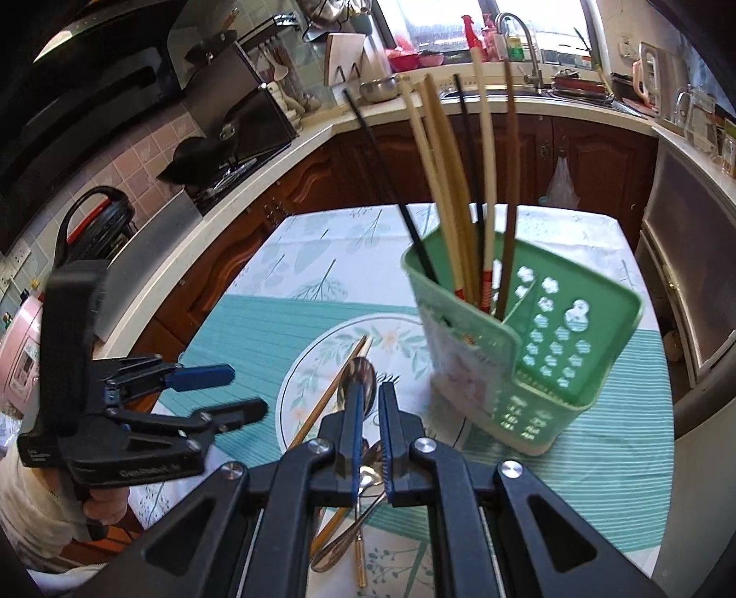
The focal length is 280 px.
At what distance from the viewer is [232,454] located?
0.26m

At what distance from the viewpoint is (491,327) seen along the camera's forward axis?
4.52 inches

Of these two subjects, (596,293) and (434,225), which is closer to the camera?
(596,293)

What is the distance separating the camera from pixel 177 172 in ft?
2.01

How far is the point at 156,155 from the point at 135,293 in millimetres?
709

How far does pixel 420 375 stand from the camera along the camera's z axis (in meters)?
0.26

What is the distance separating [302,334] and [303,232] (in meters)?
0.26

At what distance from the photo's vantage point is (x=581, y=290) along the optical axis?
4.66 inches

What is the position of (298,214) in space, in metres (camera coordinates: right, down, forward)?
(-0.207, -0.297, 0.766)

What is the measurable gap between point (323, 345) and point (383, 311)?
7.9 cm

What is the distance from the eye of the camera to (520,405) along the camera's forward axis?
5.34 inches

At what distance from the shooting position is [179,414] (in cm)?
31.2

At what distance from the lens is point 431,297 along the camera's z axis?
14.1 centimetres

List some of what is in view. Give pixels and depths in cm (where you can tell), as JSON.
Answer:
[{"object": "green utensil holder", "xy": [529, 350], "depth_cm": 18.8}, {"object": "counter", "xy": [575, 115]}, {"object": "leaf-print cloth", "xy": [313, 249], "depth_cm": 45.9}, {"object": "stove", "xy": [234, 178], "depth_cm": 69.8}]

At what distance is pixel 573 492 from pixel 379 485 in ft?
0.52

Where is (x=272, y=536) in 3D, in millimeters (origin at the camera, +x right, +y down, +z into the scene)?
(-21, 48, 45)

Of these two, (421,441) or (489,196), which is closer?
(421,441)

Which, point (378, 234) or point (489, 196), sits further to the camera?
point (378, 234)
